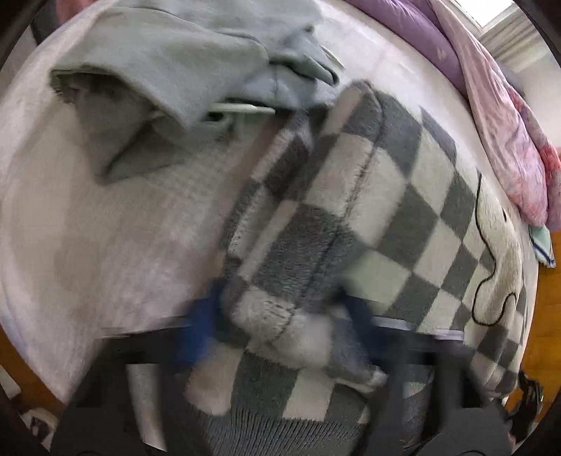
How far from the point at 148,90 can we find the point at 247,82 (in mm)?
59

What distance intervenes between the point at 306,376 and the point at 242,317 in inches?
3.27

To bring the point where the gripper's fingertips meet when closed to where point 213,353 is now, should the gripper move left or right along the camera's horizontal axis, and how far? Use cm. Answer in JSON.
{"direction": "left", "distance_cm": 4.4}

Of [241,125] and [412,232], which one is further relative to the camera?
[241,125]

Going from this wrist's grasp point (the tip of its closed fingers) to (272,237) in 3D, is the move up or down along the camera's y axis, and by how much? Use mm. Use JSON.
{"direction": "up", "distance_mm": 29}

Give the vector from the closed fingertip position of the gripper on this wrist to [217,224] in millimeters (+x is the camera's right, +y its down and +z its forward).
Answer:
(-40, -36, 1)

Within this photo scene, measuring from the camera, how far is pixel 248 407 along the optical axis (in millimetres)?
111

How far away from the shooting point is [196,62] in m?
0.080

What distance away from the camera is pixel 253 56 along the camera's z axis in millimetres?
94

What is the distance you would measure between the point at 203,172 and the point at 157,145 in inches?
1.55

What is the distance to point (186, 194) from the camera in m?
0.129

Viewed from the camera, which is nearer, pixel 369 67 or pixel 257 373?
pixel 257 373

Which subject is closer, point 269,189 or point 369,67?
point 269,189

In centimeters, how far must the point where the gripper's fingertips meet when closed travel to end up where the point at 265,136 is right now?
10.4

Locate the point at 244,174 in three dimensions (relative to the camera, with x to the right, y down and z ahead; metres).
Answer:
(-0.025, -0.036, 0.141)

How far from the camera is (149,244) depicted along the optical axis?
0.118 meters

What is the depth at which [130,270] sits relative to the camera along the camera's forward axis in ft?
0.366

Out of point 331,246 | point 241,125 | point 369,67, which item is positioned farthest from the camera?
point 369,67

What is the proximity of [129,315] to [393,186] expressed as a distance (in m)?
0.178

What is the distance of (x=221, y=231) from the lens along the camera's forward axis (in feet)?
0.432

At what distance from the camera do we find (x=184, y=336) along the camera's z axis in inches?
2.47

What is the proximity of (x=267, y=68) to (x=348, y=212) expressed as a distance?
0.105 meters

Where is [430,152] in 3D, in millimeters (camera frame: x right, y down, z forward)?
(95, -47, 108)

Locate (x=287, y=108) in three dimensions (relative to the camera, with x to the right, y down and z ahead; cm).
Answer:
(0.4, -8.4, 13.6)

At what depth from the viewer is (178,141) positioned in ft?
0.383

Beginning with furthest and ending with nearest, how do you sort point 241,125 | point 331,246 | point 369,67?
point 369,67
point 241,125
point 331,246

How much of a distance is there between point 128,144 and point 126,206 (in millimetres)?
42
